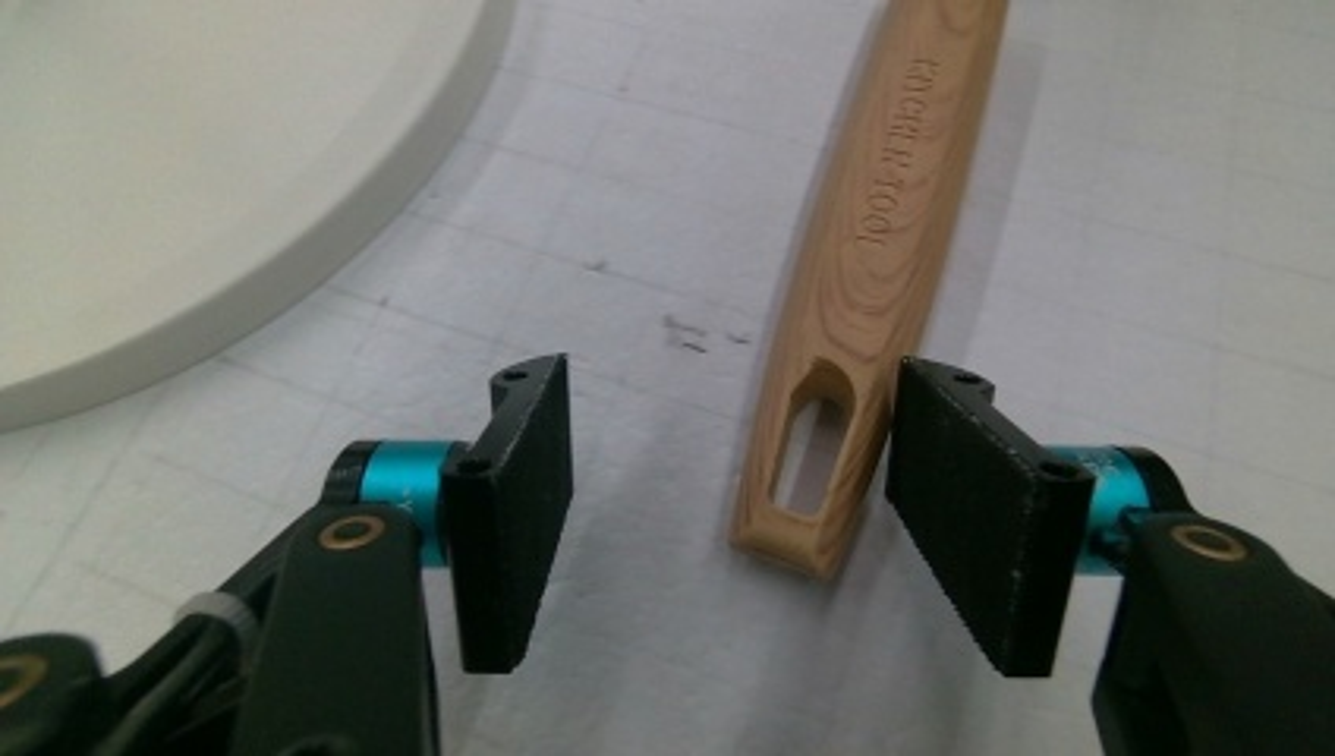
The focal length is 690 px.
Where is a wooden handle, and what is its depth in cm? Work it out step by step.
Pixel: (886, 203)
Edges: (802, 255), (934, 296)
Size in the image = sqrt((934 - 802)^2 + (296 - 255)^2) = 138 px
Real size: about 2.3 cm
Distance from the camera = focal length * real size / size in the image = 690 * 2.3 / 138 = 11.5 cm
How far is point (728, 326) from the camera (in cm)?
12.4
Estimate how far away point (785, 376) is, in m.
0.104
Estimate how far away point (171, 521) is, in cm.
11.5
